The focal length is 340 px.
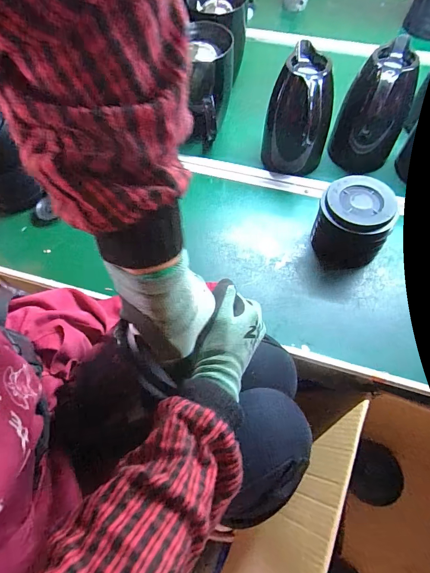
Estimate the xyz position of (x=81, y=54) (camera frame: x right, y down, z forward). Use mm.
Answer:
(-61, -107, 159)

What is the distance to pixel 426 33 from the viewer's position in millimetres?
940

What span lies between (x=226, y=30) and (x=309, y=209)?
375 millimetres

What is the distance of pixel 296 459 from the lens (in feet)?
1.26

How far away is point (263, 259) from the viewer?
0.63 meters

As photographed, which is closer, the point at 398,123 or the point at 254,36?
the point at 398,123

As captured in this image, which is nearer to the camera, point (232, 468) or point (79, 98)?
point (79, 98)

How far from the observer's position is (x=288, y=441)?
396 millimetres

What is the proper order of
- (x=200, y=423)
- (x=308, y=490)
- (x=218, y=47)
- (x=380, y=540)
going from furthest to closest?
(x=380, y=540), (x=218, y=47), (x=308, y=490), (x=200, y=423)

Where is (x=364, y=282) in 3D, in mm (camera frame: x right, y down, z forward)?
(262, -7, 604)

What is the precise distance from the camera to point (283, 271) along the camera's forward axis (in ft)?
2.03

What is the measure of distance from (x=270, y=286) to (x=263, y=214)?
0.524 ft

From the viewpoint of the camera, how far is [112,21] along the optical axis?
6.00 inches

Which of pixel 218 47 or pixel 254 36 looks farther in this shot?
pixel 254 36

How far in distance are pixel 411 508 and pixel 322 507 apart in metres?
0.47

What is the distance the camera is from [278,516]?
0.55 metres

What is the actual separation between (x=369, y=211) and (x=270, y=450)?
0.39m

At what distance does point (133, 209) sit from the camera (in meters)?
0.19

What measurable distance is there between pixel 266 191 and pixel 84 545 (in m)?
0.64

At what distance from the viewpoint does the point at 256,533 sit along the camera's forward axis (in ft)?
1.90

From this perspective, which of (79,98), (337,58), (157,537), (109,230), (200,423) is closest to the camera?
(79,98)

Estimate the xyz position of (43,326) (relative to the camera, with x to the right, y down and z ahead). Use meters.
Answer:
(-0.215, 0.051, 0.433)

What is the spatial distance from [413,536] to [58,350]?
86.3 centimetres
